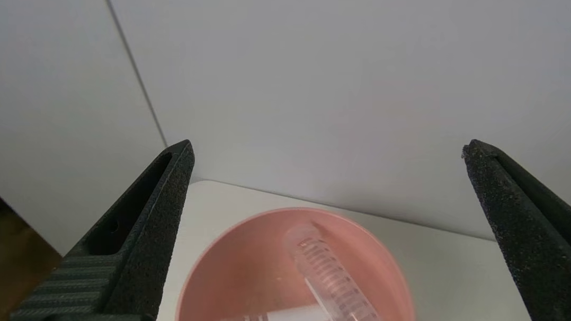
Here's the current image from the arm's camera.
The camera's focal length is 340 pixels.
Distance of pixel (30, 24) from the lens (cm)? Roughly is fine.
Approx. 30 cm.

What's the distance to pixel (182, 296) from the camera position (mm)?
Approx. 225 mm.

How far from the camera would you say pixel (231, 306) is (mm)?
Approx. 267 mm.

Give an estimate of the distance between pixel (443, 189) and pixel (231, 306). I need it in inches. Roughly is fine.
Approx. 8 in.

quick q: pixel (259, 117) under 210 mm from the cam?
No.

